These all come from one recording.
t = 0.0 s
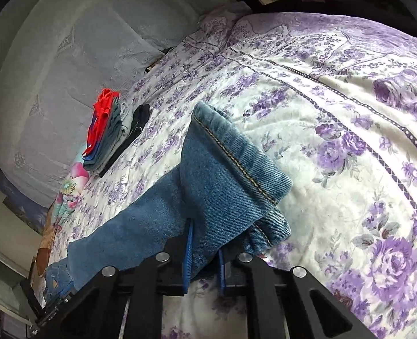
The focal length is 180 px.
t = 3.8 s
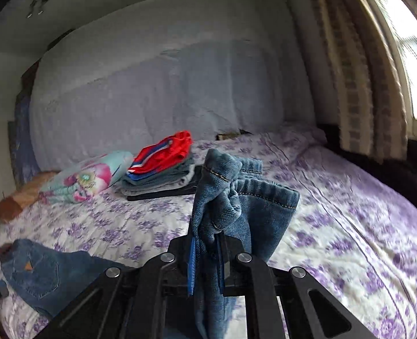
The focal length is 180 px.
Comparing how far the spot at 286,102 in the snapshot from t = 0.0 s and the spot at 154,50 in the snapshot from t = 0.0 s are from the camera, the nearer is the spot at 286,102 in the snapshot from t = 0.0 s.
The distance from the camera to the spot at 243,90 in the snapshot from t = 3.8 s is 0.790m.
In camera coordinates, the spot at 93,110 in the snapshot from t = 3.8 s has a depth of 0.861m.
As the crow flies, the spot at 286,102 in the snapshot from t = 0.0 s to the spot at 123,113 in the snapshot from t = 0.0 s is 0.516m.
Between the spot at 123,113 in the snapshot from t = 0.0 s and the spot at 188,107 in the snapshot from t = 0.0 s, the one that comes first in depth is the spot at 188,107 in the snapshot from t = 0.0 s.
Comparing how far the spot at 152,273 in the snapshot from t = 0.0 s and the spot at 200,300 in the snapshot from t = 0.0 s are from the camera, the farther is the spot at 200,300 in the snapshot from t = 0.0 s.
